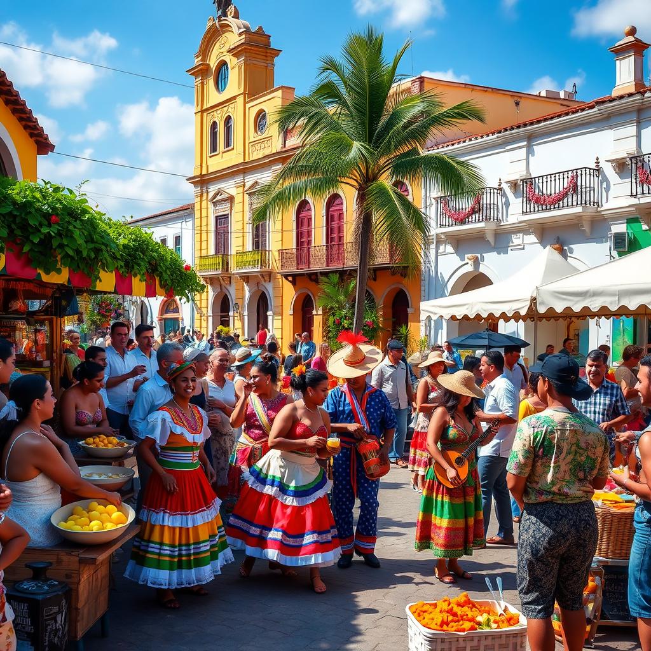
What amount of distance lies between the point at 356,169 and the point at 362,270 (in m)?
2.05

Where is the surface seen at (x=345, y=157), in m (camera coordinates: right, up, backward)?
(0.39, 3.26, -13.90)

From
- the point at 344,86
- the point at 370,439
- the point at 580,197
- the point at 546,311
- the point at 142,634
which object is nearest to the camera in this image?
the point at 142,634

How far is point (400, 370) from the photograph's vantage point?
10750mm

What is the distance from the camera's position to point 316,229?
26.5m

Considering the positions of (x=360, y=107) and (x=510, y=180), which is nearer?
(x=360, y=107)

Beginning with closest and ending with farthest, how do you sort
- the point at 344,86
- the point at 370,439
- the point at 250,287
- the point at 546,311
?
the point at 370,439 → the point at 546,311 → the point at 344,86 → the point at 250,287

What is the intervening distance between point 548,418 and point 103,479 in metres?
2.96

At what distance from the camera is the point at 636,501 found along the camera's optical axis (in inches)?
175

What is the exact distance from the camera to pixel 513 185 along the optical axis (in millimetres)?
18875

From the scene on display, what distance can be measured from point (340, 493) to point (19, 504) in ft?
9.17

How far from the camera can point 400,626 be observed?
4820mm

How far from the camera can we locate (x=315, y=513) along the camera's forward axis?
5.40 meters

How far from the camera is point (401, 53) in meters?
14.0

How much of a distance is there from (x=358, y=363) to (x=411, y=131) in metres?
9.33

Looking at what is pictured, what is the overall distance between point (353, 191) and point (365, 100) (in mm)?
10863

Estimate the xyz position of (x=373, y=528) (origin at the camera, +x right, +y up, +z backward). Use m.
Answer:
(0.41, -1.72, -6.07)

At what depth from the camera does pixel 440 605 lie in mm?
4078

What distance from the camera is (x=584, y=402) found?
642 cm

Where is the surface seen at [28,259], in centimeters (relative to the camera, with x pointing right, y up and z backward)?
(-235, 52, -567)

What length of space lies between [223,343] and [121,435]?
622 centimetres

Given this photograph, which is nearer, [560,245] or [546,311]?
[546,311]

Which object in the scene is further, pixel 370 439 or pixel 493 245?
pixel 493 245
